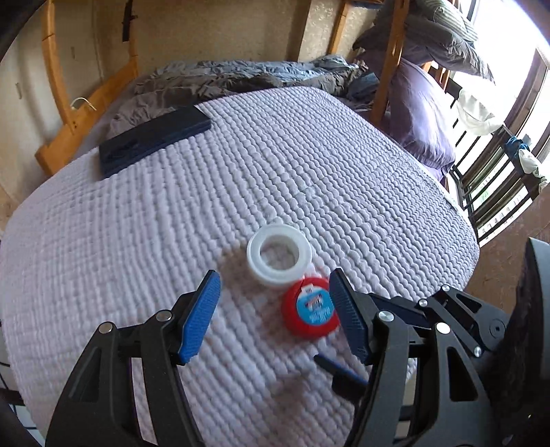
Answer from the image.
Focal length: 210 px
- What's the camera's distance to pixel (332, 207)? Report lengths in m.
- approx. 0.214 m
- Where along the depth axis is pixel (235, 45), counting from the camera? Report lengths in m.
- approx. 1.598 m
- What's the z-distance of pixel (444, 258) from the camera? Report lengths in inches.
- approx. 7.9 in
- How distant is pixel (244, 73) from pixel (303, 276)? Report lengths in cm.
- approx. 164.3 cm
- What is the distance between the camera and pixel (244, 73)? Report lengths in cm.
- approx. 128.4 cm
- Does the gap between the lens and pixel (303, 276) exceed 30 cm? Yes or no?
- no
